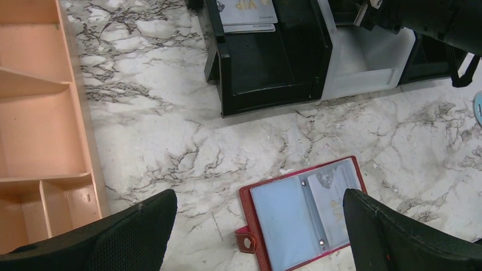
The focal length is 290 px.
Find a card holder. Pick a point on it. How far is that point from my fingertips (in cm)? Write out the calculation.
Where the fingertips would meet: pixel (259, 195), depth ≈ 14.9 cm
Card holder: pixel (295, 232), depth ≈ 31.9 cm
Forward = object depth - fingertip depth = 31.9 - 14.9 = 17.0 cm
Right of the fingertips ≈ 3.1 cm
Down from the fingertips ≈ 6.2 cm
Straight-line distance = √(forward² + right² + down²) = √(17.0² + 3.1² + 6.2²) = 18.4 cm
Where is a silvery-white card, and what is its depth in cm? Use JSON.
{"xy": [244, 10], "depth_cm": 34.7}
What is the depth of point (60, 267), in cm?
6.7
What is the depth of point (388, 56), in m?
0.370
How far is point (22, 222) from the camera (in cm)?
23.4
